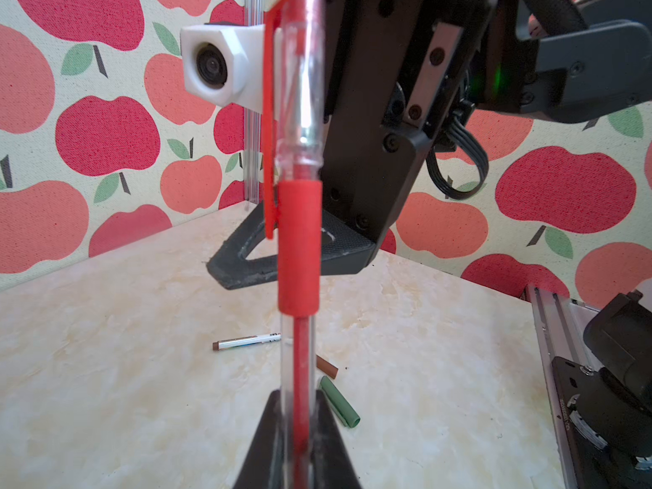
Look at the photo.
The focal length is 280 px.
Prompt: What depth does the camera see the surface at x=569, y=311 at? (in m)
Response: 0.561 m

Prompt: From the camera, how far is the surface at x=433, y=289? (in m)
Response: 0.558 m

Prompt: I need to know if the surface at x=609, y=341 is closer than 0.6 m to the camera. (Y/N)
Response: Y

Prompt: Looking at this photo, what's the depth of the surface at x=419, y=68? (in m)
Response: 0.121 m

